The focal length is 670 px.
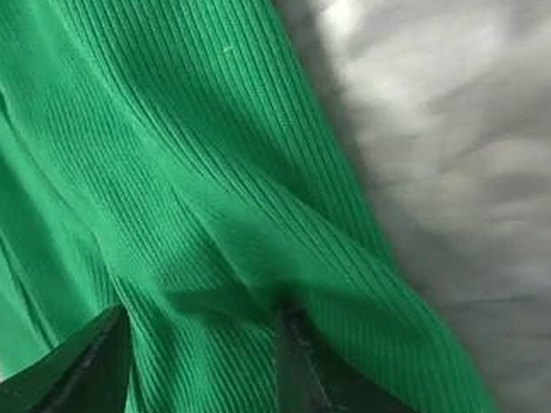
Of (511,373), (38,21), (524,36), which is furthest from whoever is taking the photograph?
(38,21)

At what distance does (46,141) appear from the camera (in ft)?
0.527

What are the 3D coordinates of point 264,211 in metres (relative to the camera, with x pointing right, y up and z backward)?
(-0.002, -0.001, -0.129)

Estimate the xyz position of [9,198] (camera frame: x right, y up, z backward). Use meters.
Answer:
(-0.078, 0.002, -0.190)

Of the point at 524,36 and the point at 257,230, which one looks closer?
the point at 524,36

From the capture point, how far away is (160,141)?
13.3 centimetres

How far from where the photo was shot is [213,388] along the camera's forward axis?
154 mm

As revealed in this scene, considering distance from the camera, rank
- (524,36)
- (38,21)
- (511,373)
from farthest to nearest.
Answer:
(38,21)
(511,373)
(524,36)

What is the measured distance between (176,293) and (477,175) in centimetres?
7.3

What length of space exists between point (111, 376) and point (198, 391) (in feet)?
0.120

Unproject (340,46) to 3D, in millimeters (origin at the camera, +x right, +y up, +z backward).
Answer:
(11, 28, -119)

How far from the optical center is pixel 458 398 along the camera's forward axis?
0.403 feet

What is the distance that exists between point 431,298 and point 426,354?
0.010 meters

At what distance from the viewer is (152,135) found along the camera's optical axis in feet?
0.438

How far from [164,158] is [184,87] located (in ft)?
0.050

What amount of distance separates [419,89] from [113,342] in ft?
0.240

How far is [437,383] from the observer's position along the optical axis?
0.124 meters

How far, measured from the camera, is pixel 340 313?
133 millimetres

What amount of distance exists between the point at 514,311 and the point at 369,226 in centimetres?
2.9

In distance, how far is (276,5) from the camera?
0.124m

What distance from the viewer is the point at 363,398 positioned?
0.308 ft

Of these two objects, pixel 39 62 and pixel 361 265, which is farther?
pixel 39 62
